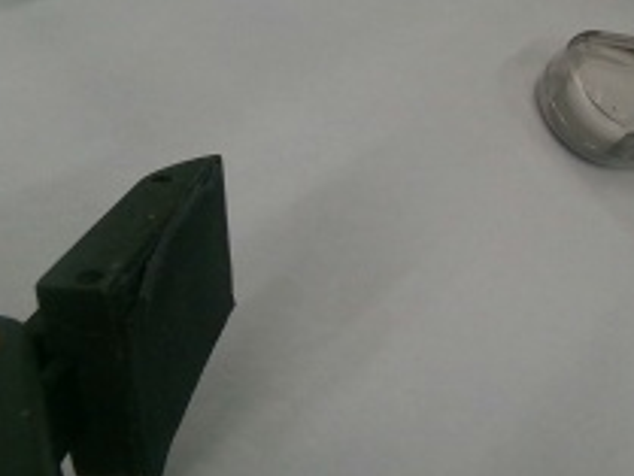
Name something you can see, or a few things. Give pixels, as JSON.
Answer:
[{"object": "small clear oval case", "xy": [632, 101]}]

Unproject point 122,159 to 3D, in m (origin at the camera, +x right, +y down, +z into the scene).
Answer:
(-0.042, -0.018, 0.149)

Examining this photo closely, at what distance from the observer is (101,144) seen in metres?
0.149

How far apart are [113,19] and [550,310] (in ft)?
0.433

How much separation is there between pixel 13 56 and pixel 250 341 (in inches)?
3.26

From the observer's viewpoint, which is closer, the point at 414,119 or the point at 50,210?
the point at 50,210

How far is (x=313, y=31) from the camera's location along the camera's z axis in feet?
0.600

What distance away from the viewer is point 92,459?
7.3 cm

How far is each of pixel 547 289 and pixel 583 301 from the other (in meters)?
0.011

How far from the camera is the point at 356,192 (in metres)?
0.164

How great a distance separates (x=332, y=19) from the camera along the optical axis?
0.187m

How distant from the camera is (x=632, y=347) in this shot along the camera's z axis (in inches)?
6.68

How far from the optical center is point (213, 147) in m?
0.157

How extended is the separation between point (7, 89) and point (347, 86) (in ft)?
0.267

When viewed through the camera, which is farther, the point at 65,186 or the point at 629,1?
the point at 629,1

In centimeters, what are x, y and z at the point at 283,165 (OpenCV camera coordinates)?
(-0.8, -1.8, 16.1)

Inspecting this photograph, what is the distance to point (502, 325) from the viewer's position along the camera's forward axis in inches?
6.32

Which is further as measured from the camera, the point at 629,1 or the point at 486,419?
the point at 629,1
